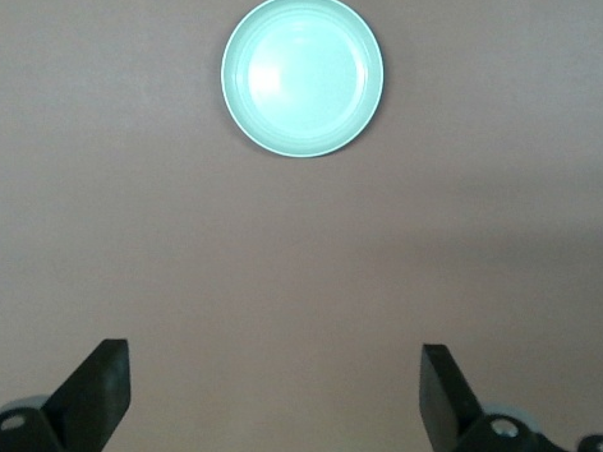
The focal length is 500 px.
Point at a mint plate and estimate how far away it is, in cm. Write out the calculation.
Location: (303, 74)
Edges: (220, 75), (383, 75)
Size in pixels = 383 - 220 = 163 px
Actual size ~ 20.2 cm
Distance from the camera = focal length * actual size / size in pixels = 500 * 20.2 / 163 = 62.0 cm
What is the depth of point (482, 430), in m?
0.105
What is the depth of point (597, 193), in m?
0.645
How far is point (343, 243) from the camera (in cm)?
66.3
